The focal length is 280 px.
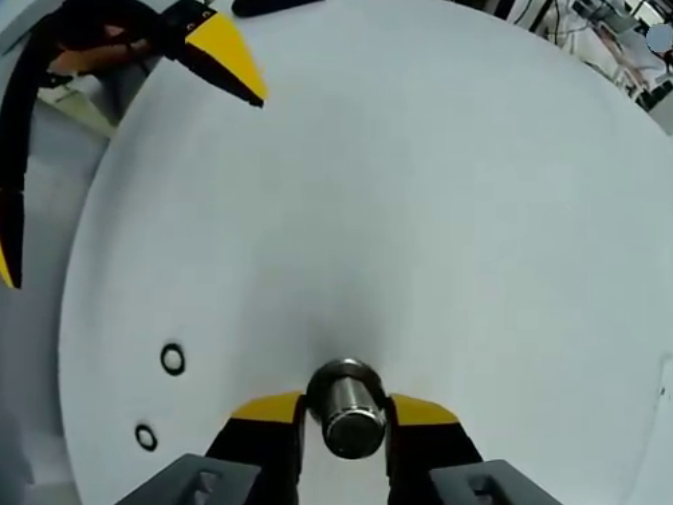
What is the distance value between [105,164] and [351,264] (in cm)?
22.3

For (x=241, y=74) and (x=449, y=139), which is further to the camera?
(x=449, y=139)

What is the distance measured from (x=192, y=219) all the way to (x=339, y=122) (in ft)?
0.37

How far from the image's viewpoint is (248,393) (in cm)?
13.2

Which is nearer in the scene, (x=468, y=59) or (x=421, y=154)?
(x=421, y=154)

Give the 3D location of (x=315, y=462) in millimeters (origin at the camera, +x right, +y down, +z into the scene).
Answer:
(-11, 111, 121)

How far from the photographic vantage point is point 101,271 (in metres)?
0.15

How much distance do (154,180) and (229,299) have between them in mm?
107

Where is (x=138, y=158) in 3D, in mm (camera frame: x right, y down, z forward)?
(-152, -76, 173)

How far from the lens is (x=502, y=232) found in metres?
0.16

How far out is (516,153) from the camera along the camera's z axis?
0.572 ft

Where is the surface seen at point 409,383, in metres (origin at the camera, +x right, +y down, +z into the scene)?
(0.038, 0.068, 0.133)

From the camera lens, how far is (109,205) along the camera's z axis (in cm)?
16.3

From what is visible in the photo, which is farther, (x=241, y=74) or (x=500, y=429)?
(x=500, y=429)

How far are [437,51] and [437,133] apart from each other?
115 mm

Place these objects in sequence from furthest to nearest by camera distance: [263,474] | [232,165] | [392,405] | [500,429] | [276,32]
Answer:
[276,32], [232,165], [500,429], [392,405], [263,474]

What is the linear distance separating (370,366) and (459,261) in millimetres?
76

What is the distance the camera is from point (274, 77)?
0.19m

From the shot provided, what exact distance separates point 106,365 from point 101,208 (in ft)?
0.39

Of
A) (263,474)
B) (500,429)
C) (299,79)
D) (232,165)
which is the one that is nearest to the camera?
(263,474)

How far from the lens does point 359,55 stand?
200 millimetres

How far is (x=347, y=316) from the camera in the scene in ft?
0.47

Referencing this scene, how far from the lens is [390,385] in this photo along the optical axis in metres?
0.13
